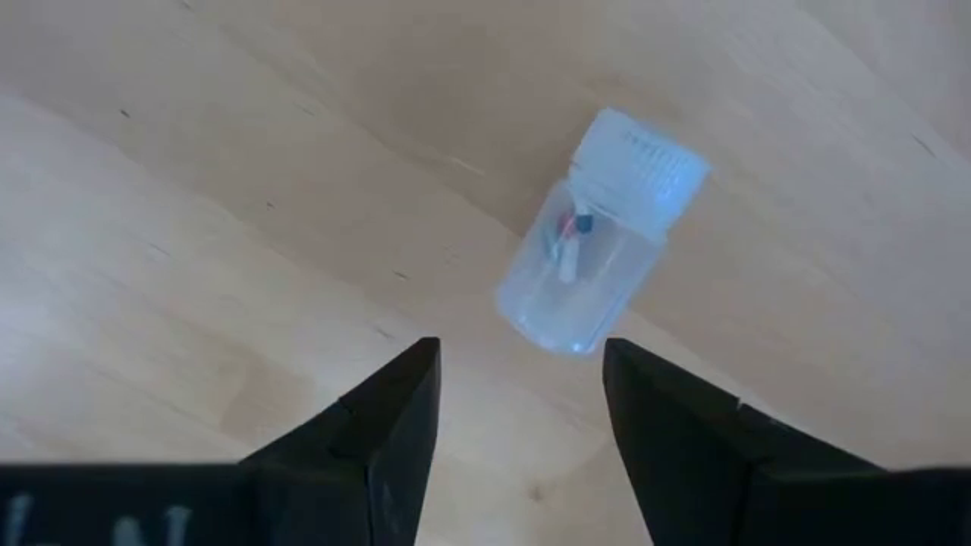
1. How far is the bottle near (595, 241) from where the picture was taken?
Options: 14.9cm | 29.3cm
14.9cm
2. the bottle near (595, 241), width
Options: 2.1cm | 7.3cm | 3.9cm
3.9cm
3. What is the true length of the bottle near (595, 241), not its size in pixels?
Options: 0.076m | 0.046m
0.076m
